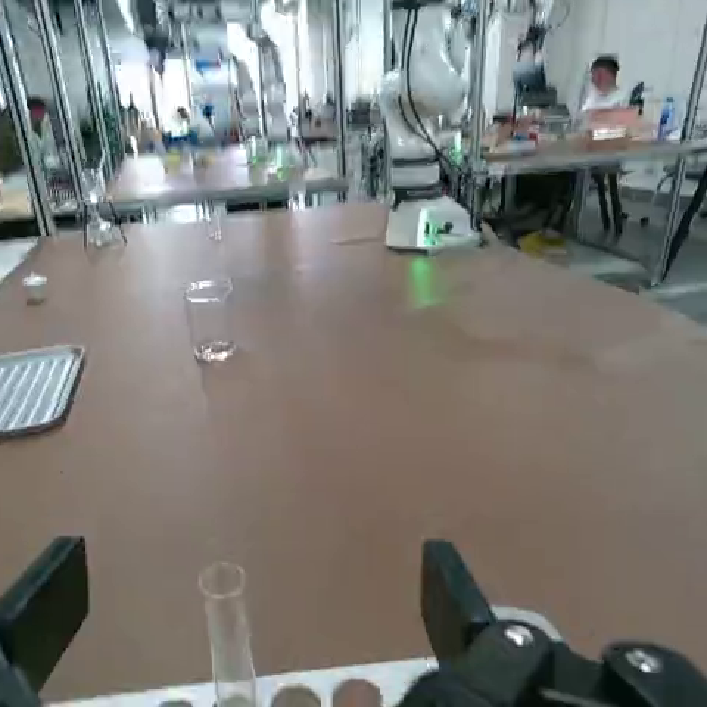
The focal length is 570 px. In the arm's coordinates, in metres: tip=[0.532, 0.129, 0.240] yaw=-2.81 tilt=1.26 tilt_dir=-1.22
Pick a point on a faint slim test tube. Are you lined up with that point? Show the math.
Faint slim test tube: pixel (221, 582)
Where the gripper would land if it went straight down: below the picture
Error right in the picture ≈ -0.027 m
Error up in the picture ≈ 0.057 m
Picture right, in the arm's axes = (cos(yaw), sin(yaw)) = (cos(-2.81), sin(-2.81)) = (-0.946, -0.326)
Picture up, in the arm's axes = (-sin(yaw), cos(yaw)) = (0.326, -0.946)
Move = error right × picture right + error up × picture up = -0.027 × (-0.946, -0.326) + 0.057 × (0.326, -0.946) = (0.044, -0.045) m
New position = tip + move = (0.532, 0.129) + (0.044, -0.045) = (0.576, 0.084) m
Distance to move = √(0.044² + (-0.045)²) = 0.063 m
Lined up (within 0.02 m)? 0.063 ≥ 0.02, so no
